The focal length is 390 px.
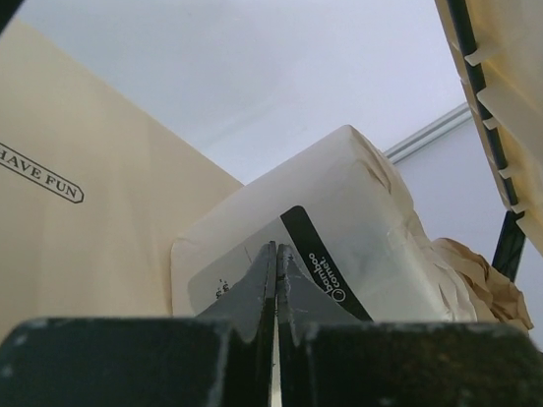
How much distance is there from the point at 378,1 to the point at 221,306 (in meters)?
0.601

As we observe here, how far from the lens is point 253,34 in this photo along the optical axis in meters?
0.541

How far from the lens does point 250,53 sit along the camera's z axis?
56.4cm

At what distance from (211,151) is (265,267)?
1.989 ft

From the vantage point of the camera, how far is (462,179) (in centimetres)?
79.2

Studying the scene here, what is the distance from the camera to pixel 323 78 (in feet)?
2.142

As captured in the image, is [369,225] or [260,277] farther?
[369,225]

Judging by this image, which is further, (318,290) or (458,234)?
(458,234)

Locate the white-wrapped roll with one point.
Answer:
(355, 213)

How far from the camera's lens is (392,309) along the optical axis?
16.9 cm

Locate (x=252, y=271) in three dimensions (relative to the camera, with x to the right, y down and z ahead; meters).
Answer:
(-0.006, 0.021, 0.115)

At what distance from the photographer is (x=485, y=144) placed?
0.335 metres

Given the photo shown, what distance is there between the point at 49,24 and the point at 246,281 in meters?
0.466

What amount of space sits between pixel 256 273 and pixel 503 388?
86 mm

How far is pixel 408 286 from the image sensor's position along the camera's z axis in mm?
170

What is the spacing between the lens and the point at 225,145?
70.6 cm

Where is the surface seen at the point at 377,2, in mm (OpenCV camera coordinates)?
(157, -299, 567)
